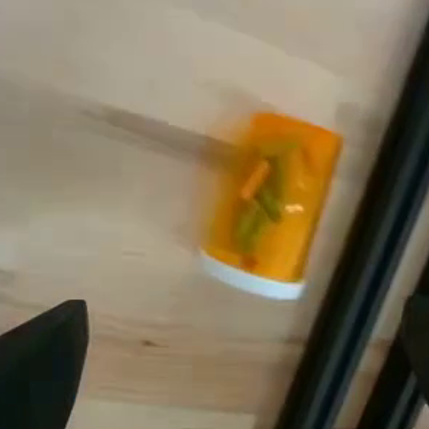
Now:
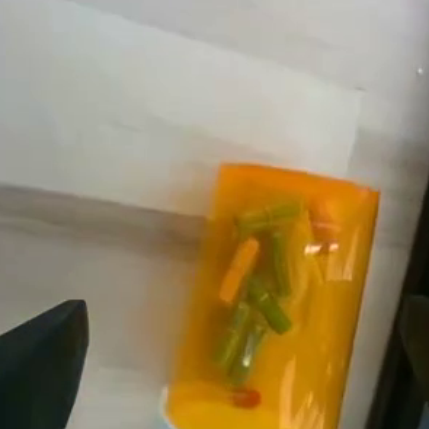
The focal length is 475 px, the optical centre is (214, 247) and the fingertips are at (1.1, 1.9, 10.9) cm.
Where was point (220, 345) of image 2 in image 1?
[238, 224]
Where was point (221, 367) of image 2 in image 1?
[238, 237]
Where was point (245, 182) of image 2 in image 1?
[267, 126]
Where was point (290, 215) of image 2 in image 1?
[289, 150]
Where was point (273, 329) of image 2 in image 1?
[270, 219]
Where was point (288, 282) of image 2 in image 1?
[286, 189]
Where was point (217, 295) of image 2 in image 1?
[239, 194]
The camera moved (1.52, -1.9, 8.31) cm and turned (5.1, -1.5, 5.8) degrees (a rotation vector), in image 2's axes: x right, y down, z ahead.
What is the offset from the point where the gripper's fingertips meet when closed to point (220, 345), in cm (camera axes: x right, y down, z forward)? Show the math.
Match in image 1: (238, 224)
Lens distortion: small
With the camera's turn undone = (238, 224) rotated by (-5.1, 1.5, -5.8) degrees = (250, 263)
Shift in y = 263 - 345 = -82 px
Pixels from centre = 263 - 247 = 16 px
Depth = (focal length · move down - pixels from centre · move ahead) / shift = (475 · (-1.9) - 16 · 8.31) / (-82) = (-902.5 - 132.96) / (-82) = -1035.46 / (-82) = 12.6 cm
Right of the camera = (x - centre x) · depth / focal length = (220 - 214) · 12.6 / 475 = 0.2 cm
Down from the camera = (y - centre y) · depth / focal length = (345 - 247) · 12.6 / 475 = 2.6 cm
Offset = (right, down, depth) - fingertips = (0.2, 2.6, 12.6) - (1.1, 1.9, 10.9) = (-0.9, 0.7, 1.7) cm
Would the fingertips close on that exact spot? maybe
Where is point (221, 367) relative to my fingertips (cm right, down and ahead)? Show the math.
Match in image 1: (238, 237)
Lens distortion: small
With the camera's turn undone = (238, 237) rotated by (-5.1, 1.5, -5.8) degrees = (252, 276)
Shift in y = 276 - 367 = -91 px
Pixels from centre = 276 - 247 = 29 px
Depth = (focal length · move down - pixels from centre · move ahead) / shift = (475 · (-1.9) - 29 · 8.31) / (-91) = (-902.5 - 240.99) / (-91) = -1143.49 / (-91) = 12.6 cm
Right of the camera = (x - centre x) · depth / focal length = (221 - 214) · 12.6 / 475 = 0.2 cm
Down from the camera = (y - centre y) · depth / focal length = (367 - 247) · 12.6 / 475 = 3.2 cm
Offset = (right, down, depth) - fingertips = (0.2, 3.2, 12.6) - (1.1, 1.9, 10.9) = (-0.9, 1.3, 1.7) cm
Would the fingertips close on that exact spot? maybe
